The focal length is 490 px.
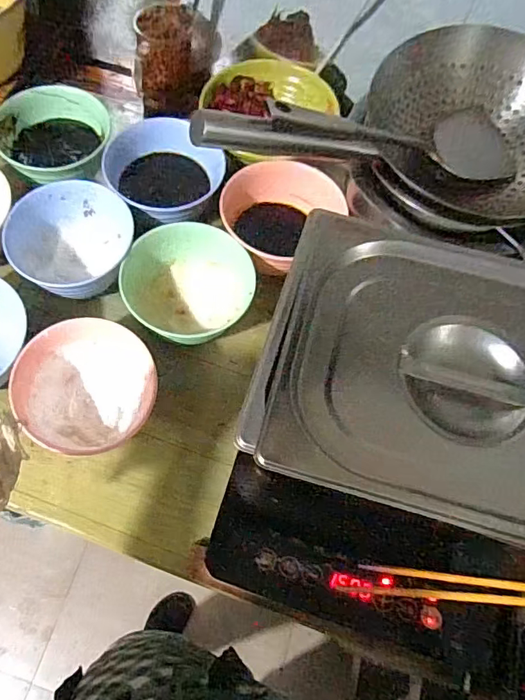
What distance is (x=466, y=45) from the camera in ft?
2.19

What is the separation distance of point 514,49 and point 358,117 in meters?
0.18

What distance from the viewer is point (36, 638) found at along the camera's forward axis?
104.3cm

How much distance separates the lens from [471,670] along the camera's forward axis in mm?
493

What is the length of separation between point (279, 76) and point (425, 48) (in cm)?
21.8

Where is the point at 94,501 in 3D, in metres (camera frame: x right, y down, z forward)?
(-0.208, 0.187, 0.542)

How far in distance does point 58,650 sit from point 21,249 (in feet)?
3.28

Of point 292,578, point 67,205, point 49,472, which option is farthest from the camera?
point 67,205

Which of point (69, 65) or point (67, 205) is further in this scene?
point (69, 65)

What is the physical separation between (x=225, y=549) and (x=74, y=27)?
0.81 meters

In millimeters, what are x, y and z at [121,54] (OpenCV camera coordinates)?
(-239, -457, 823)

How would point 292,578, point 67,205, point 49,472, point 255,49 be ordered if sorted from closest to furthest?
1. point 292,578
2. point 49,472
3. point 67,205
4. point 255,49

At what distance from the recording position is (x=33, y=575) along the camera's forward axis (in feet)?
3.64

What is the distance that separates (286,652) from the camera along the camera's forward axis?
1.13 metres

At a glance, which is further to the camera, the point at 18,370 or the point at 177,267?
the point at 177,267

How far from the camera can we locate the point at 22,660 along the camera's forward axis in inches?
39.85

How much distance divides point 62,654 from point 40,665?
57 millimetres

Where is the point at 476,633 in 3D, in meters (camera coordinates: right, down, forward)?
(0.208, 0.293, 0.503)

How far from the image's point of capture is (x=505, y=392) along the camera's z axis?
1.493 feet

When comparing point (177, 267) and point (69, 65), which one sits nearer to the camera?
point (177, 267)

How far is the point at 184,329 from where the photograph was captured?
615mm

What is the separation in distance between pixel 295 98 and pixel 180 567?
2.171ft

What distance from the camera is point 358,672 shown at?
1.01 meters
